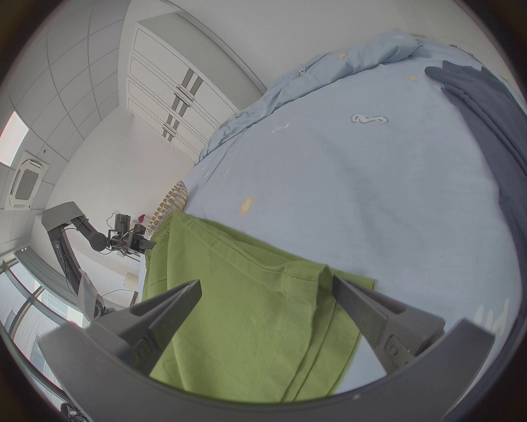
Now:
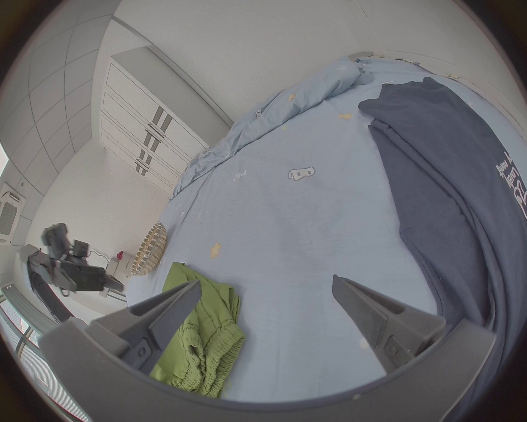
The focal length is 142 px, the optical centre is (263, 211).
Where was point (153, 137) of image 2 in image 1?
[182, 100]
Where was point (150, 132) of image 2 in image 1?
[178, 95]
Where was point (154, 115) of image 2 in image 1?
[183, 78]
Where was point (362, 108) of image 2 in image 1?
[429, 73]
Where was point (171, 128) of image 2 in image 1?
[201, 92]
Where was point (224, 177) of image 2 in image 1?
[259, 133]
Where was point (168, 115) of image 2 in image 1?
[198, 78]
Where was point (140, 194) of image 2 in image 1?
[165, 159]
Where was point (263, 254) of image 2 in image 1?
[321, 211]
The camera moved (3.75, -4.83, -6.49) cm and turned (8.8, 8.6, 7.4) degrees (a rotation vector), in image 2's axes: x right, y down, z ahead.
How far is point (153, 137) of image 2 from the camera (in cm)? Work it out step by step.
Same point in image 1: (182, 100)
Lens distortion: too large to triangulate
Depth by eye ≈ 124.0 cm
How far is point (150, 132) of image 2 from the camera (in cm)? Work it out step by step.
Same point in image 1: (178, 95)
Lens distortion: too large to triangulate
Depth by eye ≈ 118.5 cm
